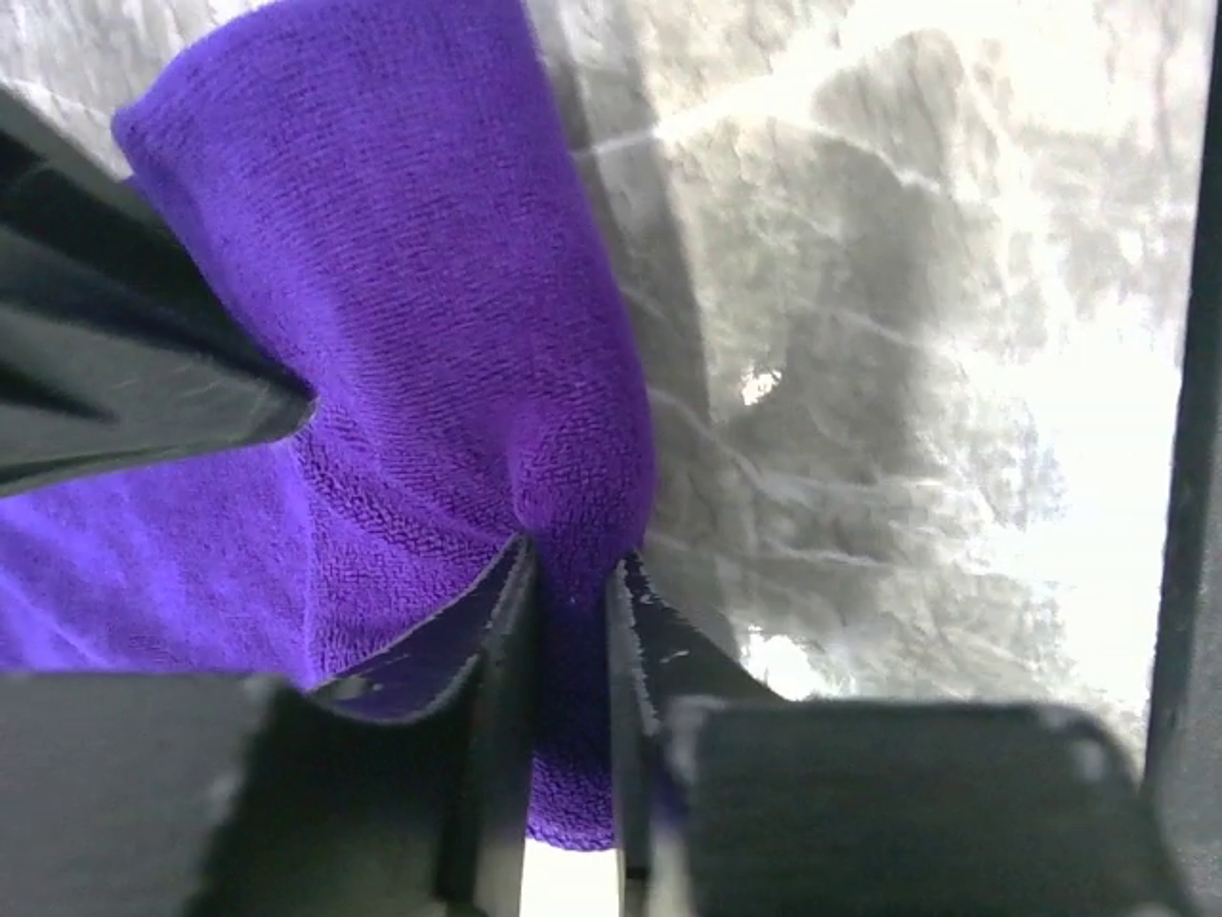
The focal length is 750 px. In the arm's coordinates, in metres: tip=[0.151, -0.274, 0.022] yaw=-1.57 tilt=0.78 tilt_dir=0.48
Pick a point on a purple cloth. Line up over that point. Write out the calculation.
Purple cloth: at (354, 161)
Where the gripper would land: (607, 534)
Error right in the picture: about -0.029 m
Error up in the picture: about 0.072 m
Picture right, in the arm's axes = (cos(yaw), sin(yaw)) = (cos(-1.57), sin(-1.57)) = (0.001, -1.000)
Picture up, in the arm's axes = (-sin(yaw), cos(yaw)) = (1.000, 0.001)
Move = error right * picture right + error up * picture up = -0.029 * (0.001, -1.000) + 0.072 * (1.000, 0.001) = (0.072, 0.029) m
Goal = tip + move = (0.151, -0.274) + (0.072, 0.029) = (0.223, -0.245) m
Distance to move = sqrt(0.072^2 + 0.029^2) = 0.078 m
Lined up before the move (within 0.02 m)? 0.078 >= 0.02, so no
